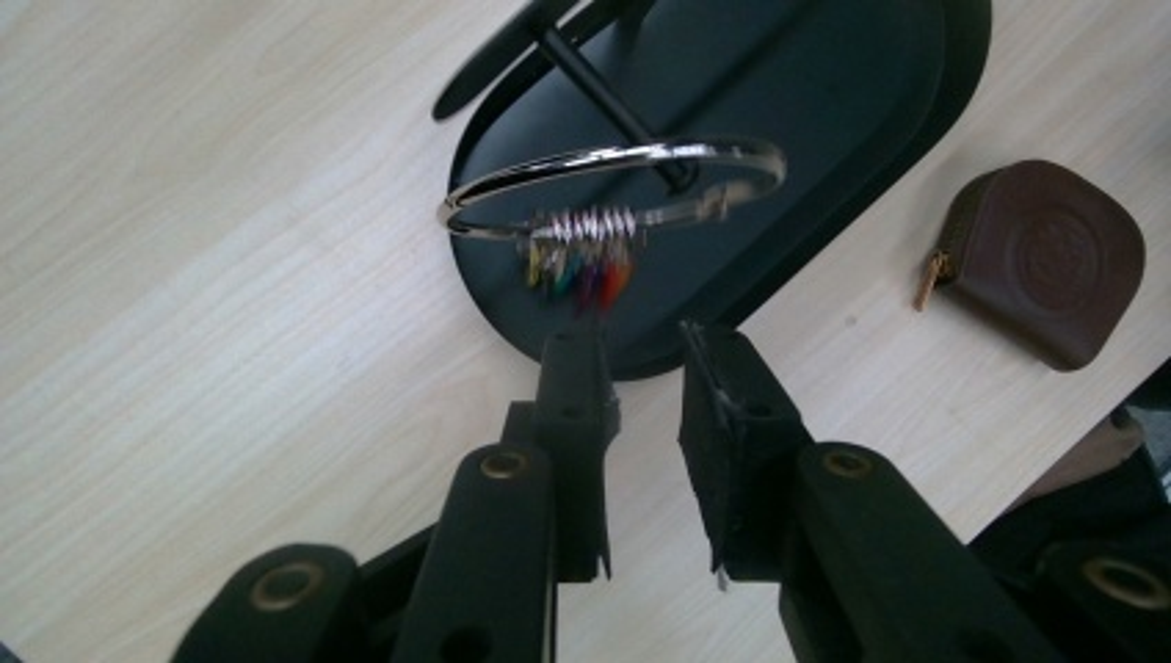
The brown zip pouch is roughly 10.5 centimetres across.
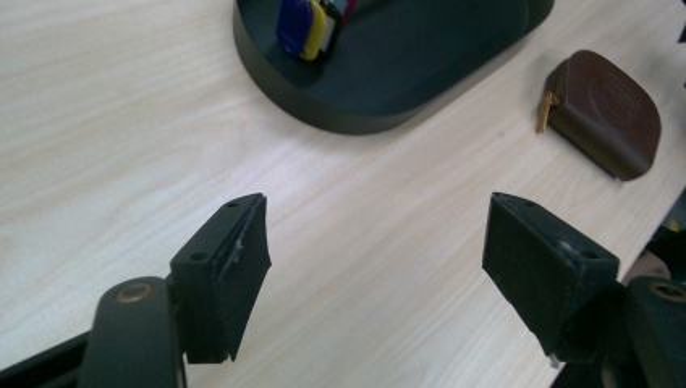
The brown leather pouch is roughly 10.5 centimetres across.
